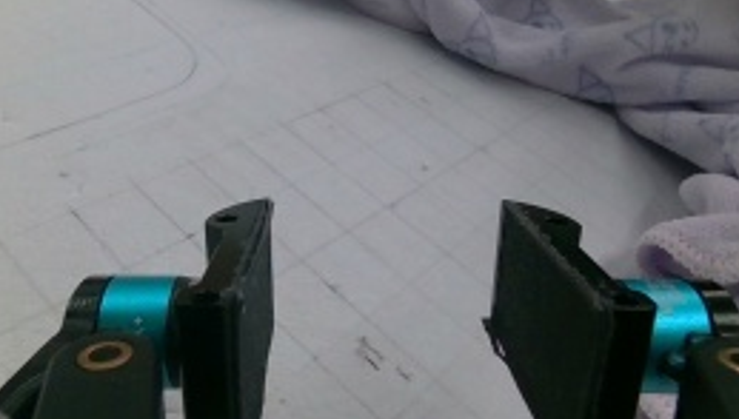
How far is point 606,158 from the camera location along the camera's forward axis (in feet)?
0.857

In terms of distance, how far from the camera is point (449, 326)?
16.7 cm

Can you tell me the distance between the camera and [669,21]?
273 mm

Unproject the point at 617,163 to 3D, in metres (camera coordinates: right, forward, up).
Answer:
(0.101, 0.260, 0.019)

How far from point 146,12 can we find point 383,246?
0.141 metres

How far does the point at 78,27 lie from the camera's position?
0.715ft

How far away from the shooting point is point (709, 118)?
0.254 meters

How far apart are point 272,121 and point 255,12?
0.258ft

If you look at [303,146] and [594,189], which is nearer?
[303,146]

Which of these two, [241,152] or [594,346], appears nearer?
[594,346]

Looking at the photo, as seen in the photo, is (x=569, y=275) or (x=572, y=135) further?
(x=572, y=135)

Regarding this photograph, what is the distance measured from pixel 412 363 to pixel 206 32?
15.8 centimetres

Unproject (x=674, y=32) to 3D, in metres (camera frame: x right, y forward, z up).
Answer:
(0.128, 0.271, 0.075)

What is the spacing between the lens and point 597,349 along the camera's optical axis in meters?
0.074

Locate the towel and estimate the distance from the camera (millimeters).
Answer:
(720, 149), 244 millimeters

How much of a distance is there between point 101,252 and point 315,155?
7.8 cm

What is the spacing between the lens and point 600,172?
0.822 feet

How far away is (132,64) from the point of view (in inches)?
8.32
